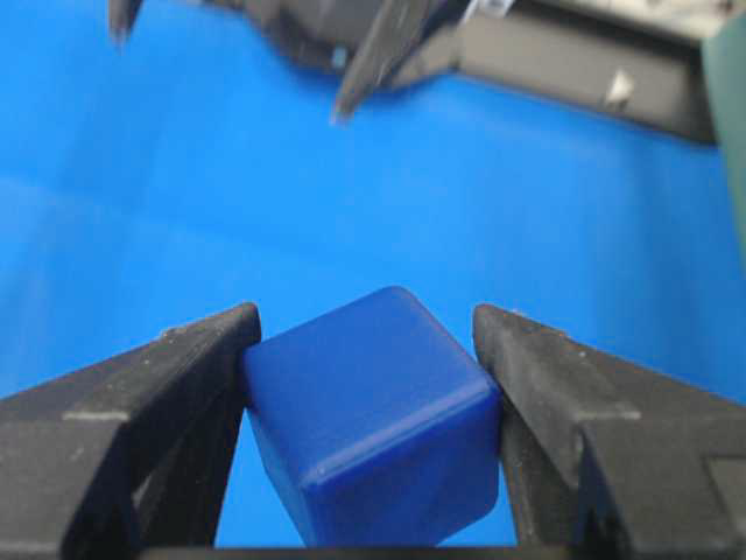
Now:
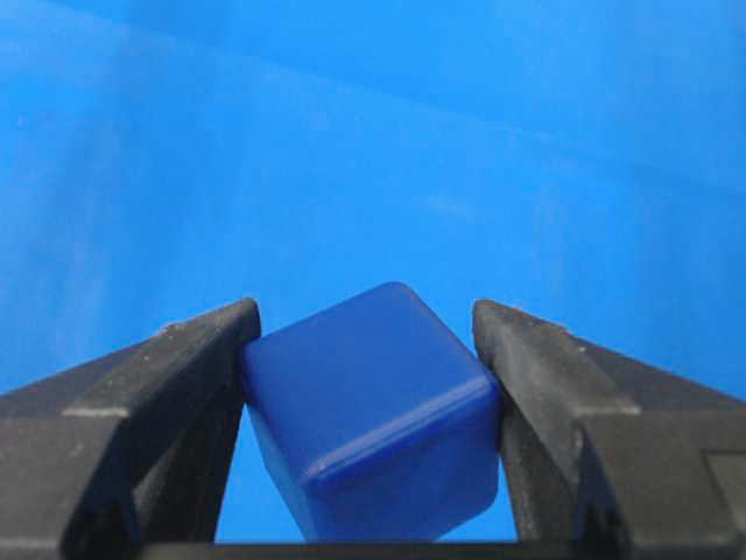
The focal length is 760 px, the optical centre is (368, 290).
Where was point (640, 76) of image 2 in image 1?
[483, 231]
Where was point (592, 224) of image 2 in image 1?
hidden
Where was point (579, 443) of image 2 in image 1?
on the gripper
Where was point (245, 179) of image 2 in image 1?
[136, 321]
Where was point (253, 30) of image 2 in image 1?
[149, 188]
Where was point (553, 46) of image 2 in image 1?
[410, 204]
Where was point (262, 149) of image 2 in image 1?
[153, 295]
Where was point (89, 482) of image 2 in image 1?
on the gripper
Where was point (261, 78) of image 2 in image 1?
[155, 231]
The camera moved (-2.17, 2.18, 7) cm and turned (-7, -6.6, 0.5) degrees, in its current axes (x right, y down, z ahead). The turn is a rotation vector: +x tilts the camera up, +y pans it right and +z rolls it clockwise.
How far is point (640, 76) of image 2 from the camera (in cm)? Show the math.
Match in image 1: (483, 231)
Lens distortion: small
Without the rotation = (483, 231) rotated by (7, 6.6, -0.5) degrees = (577, 132)
Disparity in x = 577 - 640 = -63 px
Pixels from centre = 577 - 368 = 209 px
Depth = (focal length * move right - pixels from centre * move ahead) / disparity = (760 * (-2.17) - 209 * 7) / (-63) = (-1649.2 - 1463) / (-63) = -3112.2 / (-63) = 49.4 cm
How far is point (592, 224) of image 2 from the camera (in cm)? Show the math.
Match in image 1: hidden, so can't triangulate
Depth by eye ≈ 42.9 cm
